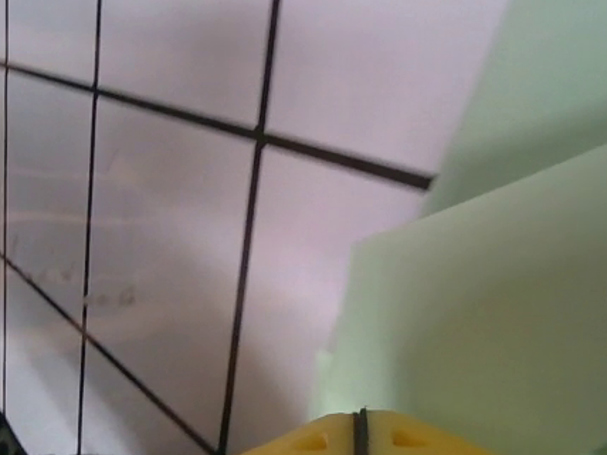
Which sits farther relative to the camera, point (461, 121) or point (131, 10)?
point (131, 10)

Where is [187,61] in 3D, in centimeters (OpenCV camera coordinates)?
(-3.4, -5.0, 17.2)

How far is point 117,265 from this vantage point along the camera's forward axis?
21.6cm

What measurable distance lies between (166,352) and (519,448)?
5.07 inches

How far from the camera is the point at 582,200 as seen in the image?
0.086m

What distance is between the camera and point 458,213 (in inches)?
4.07

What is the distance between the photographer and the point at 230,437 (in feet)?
0.558

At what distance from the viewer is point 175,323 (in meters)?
0.188

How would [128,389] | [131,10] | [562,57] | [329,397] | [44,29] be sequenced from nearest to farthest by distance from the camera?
[562,57]
[329,397]
[131,10]
[128,389]
[44,29]

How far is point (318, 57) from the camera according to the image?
0.132 metres

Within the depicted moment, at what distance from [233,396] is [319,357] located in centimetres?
4.2

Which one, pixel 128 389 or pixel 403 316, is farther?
pixel 128 389

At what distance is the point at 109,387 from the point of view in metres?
0.229

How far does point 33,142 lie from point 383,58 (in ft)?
0.678

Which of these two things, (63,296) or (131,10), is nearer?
(131,10)

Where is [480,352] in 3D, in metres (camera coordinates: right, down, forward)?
(0.033, 0.023, 0.103)

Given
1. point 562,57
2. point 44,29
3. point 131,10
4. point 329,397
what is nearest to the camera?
point 562,57

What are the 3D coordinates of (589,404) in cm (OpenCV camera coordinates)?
(4.7, 2.9, 8.8)

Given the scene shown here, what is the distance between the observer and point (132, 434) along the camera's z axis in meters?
0.218

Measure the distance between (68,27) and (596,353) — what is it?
0.226 m

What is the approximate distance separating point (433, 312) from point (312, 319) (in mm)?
38

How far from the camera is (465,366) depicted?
0.105 metres

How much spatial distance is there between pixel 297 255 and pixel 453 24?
0.217ft
